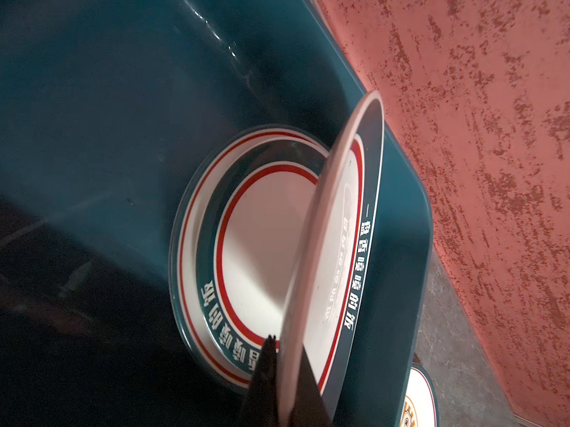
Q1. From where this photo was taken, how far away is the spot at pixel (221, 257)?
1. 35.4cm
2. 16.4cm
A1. 2. 16.4cm

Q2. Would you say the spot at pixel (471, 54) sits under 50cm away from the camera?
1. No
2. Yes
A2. 2. Yes

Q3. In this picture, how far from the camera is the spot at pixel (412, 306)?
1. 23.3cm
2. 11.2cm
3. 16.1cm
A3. 1. 23.3cm

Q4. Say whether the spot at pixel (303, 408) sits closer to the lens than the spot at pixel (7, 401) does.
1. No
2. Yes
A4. 2. Yes

